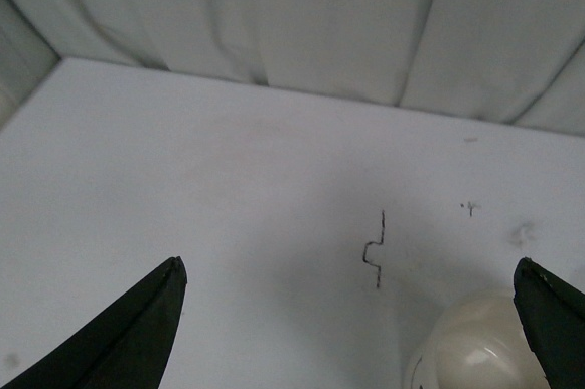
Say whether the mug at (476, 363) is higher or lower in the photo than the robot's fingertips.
Lower.

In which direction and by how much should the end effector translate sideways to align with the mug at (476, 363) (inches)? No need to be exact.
4 inches right.

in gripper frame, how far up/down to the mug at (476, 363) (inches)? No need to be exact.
7 inches down.

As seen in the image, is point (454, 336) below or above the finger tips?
Below.

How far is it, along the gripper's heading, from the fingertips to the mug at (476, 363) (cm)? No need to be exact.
About 10 centimetres.

